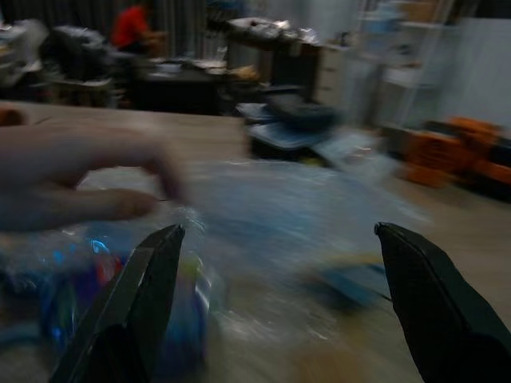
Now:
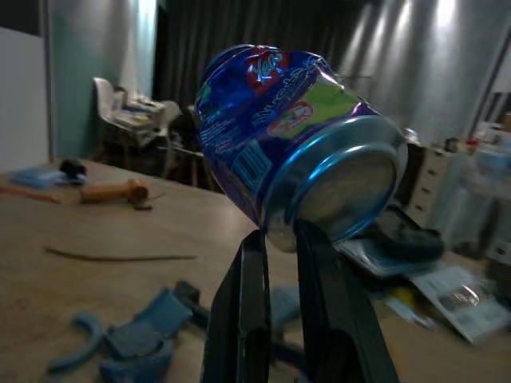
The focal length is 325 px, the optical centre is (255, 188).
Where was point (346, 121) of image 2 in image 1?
out of view
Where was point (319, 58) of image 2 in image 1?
moved
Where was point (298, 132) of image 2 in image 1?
moved
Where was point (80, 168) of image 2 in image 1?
out of view
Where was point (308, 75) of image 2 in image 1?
moved
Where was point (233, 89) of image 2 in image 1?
moved
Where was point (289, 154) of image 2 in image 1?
moved
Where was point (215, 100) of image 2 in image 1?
moved
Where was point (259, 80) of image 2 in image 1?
out of view
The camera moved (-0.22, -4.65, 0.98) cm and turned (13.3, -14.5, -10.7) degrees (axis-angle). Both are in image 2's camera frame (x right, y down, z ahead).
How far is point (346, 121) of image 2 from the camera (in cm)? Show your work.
In image 1: out of view, so can't triangulate
Depth by eye ≈ 10.2 cm
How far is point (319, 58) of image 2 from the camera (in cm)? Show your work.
In image 1: it moved, so can't triangulate
Depth by eye ≈ 13.7 cm
